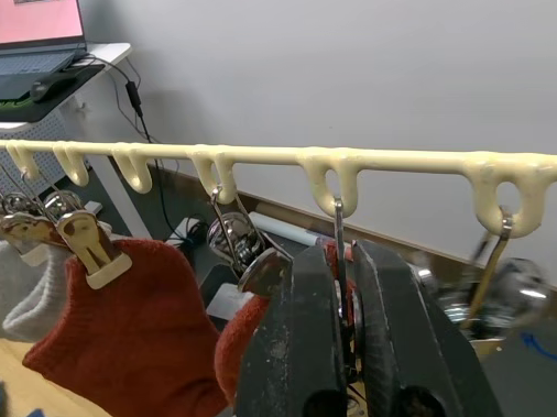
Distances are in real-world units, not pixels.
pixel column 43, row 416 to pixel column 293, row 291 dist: 34.6 cm.
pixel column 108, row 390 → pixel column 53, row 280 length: 6.5 cm.
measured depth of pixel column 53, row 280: 20.9 cm.
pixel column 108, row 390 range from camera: 22.5 cm.
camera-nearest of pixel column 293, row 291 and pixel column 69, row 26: Pixel column 293, row 291.
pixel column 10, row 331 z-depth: 22.1 cm.
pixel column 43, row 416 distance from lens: 33.3 cm.
